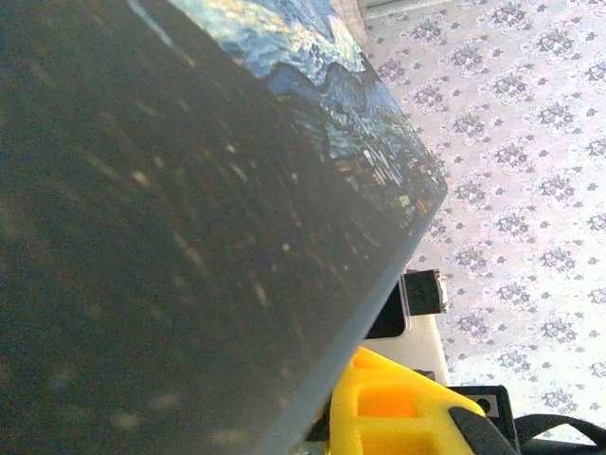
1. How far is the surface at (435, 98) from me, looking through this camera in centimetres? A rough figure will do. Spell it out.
sixty-six centimetres
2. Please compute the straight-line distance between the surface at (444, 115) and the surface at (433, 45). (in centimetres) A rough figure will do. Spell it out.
thirteen centimetres
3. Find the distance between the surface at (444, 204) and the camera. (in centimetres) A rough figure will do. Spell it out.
sixty-six centimetres
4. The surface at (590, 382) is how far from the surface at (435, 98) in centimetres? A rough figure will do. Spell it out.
fifty-three centimetres
